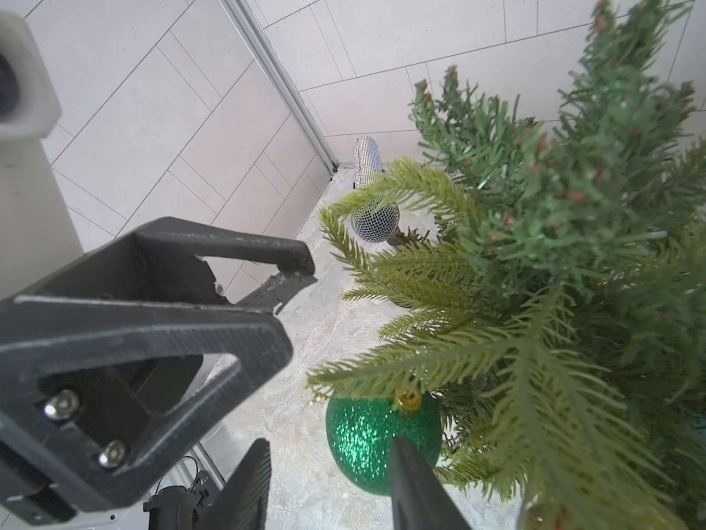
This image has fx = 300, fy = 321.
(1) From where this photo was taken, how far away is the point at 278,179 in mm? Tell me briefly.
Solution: About 744 mm from the camera.
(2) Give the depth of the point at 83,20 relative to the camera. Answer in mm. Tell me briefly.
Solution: Depth: 442 mm.
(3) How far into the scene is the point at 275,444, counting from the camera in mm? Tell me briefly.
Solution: The point at 275,444 sits about 509 mm away.
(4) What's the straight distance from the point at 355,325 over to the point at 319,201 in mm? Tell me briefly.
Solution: About 386 mm.
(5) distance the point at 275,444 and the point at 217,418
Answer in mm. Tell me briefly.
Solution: I'd say 494 mm.
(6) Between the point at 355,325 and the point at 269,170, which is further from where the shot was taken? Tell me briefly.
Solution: The point at 269,170 is the farther one.
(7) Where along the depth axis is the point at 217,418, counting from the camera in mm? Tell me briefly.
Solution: Its depth is about 95 mm.
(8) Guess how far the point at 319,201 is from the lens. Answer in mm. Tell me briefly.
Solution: Roughly 821 mm.
